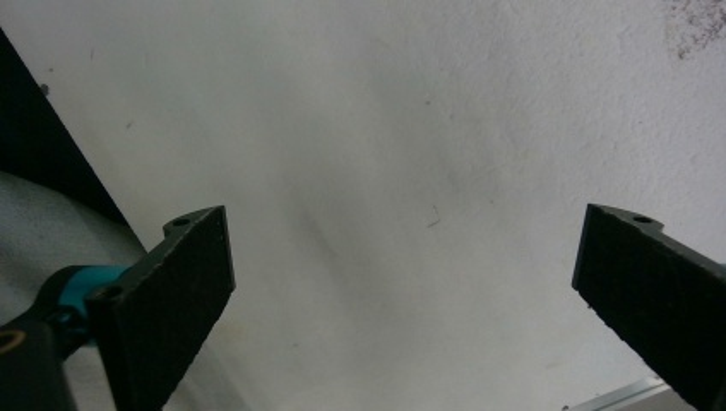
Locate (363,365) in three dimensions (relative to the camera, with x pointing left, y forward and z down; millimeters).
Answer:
(-1, 141, 61)

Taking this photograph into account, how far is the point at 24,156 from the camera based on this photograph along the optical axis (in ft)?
0.388

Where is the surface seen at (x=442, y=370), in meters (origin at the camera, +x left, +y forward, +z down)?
(-0.031, 0.145, 0.065)

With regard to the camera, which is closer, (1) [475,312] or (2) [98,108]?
(2) [98,108]

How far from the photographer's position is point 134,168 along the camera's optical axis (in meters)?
0.119

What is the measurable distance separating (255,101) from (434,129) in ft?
0.191

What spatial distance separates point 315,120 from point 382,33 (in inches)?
1.35

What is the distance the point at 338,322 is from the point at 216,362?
0.047m

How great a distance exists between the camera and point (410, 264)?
13.4 cm

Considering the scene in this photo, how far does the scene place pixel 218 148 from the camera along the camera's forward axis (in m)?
0.120

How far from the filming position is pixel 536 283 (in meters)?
0.140

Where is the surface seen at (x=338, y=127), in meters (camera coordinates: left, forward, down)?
(0.008, 0.121, -0.025)

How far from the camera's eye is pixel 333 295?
5.27 inches

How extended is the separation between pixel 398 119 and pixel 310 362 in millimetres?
94

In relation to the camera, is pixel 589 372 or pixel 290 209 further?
pixel 589 372

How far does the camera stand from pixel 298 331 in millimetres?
136

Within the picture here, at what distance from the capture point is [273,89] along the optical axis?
0.385 feet

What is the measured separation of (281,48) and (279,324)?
9.4 centimetres

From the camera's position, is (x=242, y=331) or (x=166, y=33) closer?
(x=166, y=33)

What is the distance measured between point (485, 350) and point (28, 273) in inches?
6.27

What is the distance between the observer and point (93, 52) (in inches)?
4.35
